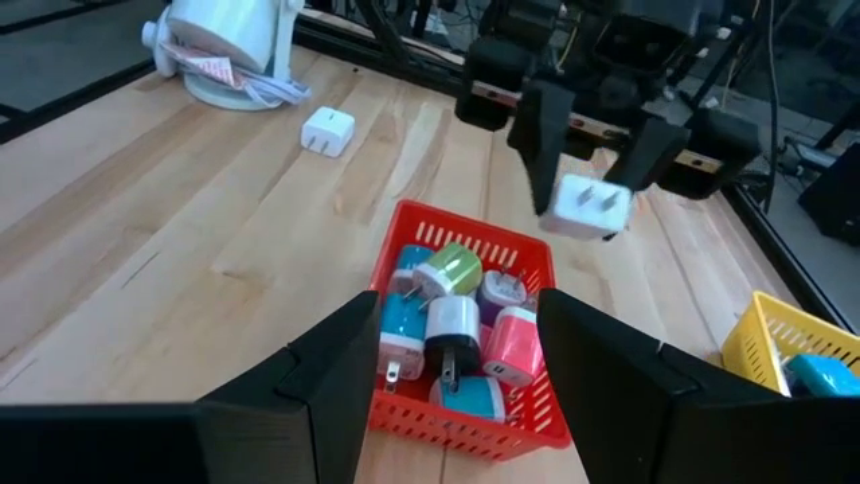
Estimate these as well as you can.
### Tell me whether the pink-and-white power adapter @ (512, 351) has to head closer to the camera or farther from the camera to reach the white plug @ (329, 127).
farther

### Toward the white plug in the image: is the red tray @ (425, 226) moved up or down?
up

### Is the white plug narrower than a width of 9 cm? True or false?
true

